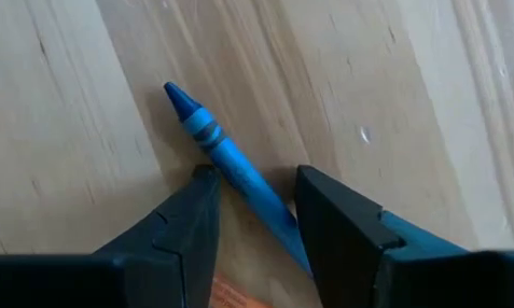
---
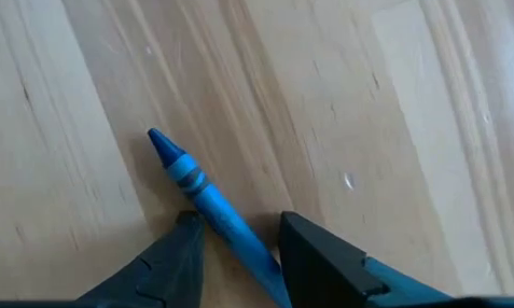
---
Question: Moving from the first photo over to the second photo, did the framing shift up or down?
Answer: Up

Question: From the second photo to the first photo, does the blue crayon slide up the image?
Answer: Yes

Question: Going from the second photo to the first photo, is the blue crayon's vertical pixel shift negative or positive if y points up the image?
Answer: Positive

